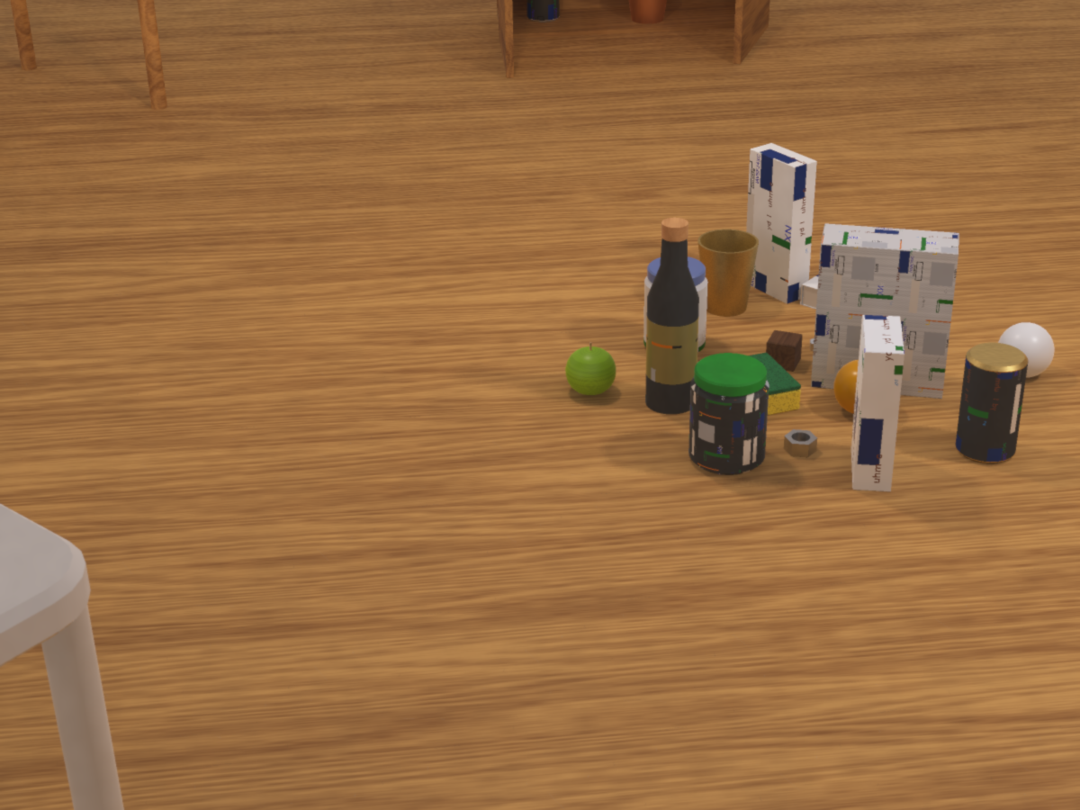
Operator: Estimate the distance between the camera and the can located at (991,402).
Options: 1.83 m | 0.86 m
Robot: 1.83 m
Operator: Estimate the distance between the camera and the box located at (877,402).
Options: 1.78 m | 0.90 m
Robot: 1.78 m
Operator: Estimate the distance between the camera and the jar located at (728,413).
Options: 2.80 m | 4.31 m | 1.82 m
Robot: 1.82 m
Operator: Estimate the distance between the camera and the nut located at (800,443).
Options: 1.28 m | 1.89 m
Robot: 1.89 m
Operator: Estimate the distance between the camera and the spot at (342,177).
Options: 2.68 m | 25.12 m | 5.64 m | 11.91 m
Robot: 2.68 m
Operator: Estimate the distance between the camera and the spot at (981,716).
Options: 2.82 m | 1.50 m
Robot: 1.50 m
